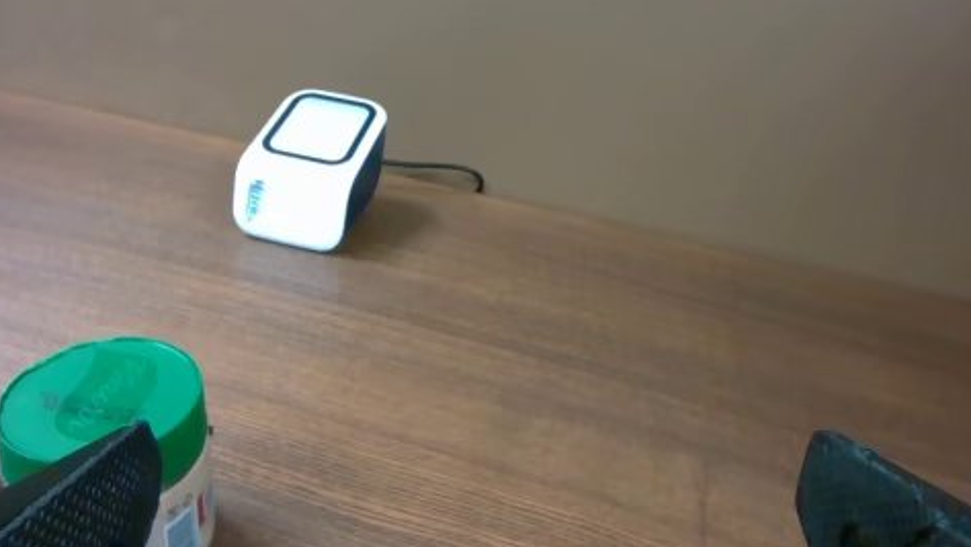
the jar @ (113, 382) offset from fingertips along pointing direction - 0.118 metres
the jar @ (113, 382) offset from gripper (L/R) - Left 0.132 metres
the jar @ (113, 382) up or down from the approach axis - Down
